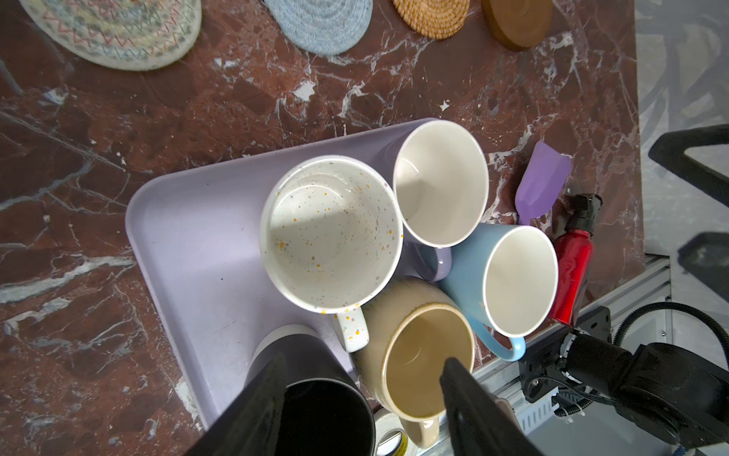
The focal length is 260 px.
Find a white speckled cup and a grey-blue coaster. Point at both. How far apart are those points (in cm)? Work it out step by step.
White speckled cup: pixel (330, 219), depth ≈ 24.9 cm
Grey-blue coaster: pixel (325, 26), depth ≈ 23.3 cm
Difference across the image ≈ 16.4 cm
Depth difference = 24.9 − 23.3 = 1.6 cm
Distance = √(difference across the image² + depth difference²) = √(16.4² + 1.6²) = 16.5 cm
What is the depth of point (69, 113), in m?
0.180
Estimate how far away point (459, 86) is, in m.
0.299
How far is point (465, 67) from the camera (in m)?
0.300
